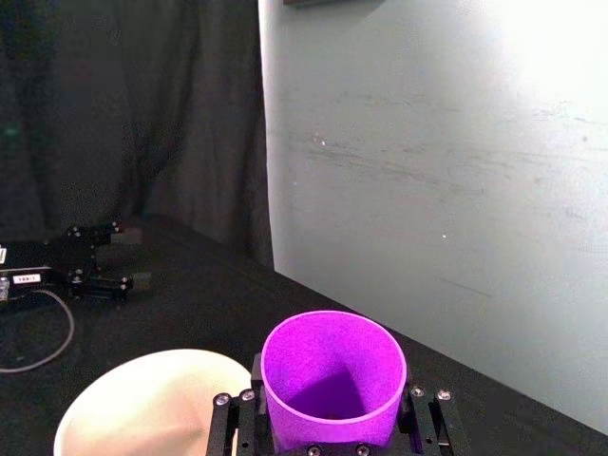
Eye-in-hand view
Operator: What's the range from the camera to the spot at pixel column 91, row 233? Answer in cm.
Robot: Around 42.4 centimetres.
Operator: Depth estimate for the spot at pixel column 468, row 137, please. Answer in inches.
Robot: Looks like 25.6 inches.
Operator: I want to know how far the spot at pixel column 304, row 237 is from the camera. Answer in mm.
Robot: Approximately 981 millimetres.
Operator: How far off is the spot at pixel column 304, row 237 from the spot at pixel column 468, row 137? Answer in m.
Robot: About 0.475 metres, straight-line.
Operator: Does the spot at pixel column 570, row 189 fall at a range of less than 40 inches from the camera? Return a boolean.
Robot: true
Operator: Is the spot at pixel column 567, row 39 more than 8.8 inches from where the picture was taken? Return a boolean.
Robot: true
